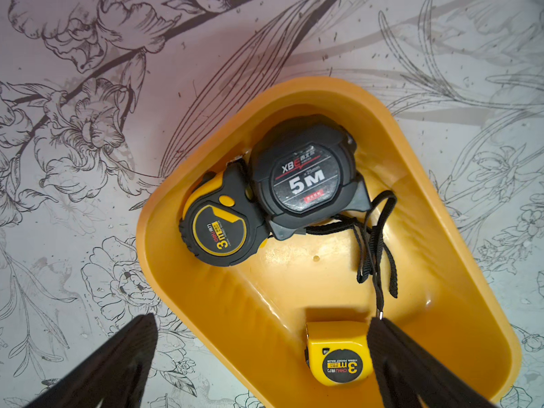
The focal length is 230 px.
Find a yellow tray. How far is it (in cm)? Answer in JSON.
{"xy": [248, 306], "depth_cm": 20.2}
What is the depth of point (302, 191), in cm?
14.2
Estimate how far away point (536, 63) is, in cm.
15.1
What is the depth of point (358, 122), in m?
0.125
